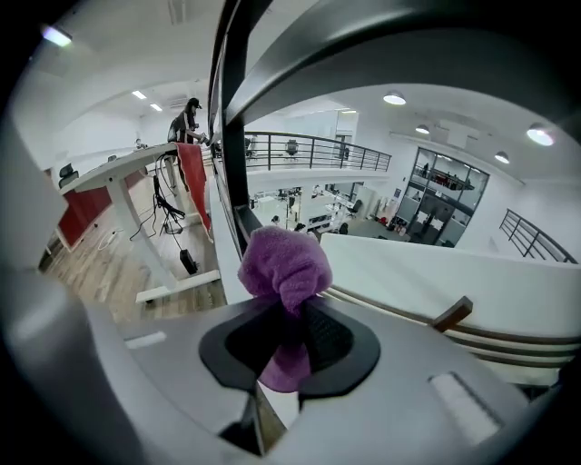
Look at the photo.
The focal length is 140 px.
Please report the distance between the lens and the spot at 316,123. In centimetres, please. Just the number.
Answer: 507.2
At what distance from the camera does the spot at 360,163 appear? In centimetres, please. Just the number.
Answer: 473.5
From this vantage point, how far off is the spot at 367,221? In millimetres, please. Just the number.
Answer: 7058
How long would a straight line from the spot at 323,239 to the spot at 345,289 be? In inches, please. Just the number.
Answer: 37.4
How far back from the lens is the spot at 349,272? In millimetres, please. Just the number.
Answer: 2012
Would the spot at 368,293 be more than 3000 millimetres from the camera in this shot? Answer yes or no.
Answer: No.
